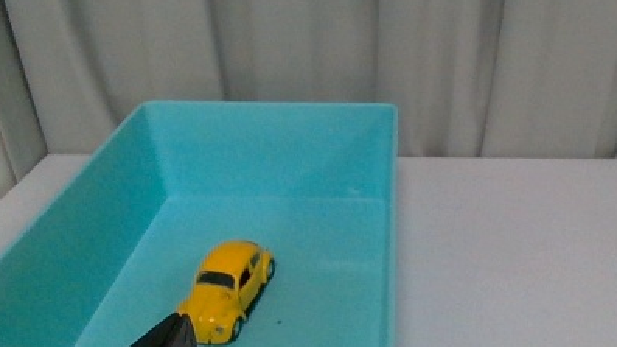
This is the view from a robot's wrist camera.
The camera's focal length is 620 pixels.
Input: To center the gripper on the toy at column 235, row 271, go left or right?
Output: left
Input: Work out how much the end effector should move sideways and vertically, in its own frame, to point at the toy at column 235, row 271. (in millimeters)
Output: 108mm left, 196mm down
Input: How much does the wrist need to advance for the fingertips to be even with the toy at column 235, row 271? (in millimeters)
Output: 267mm
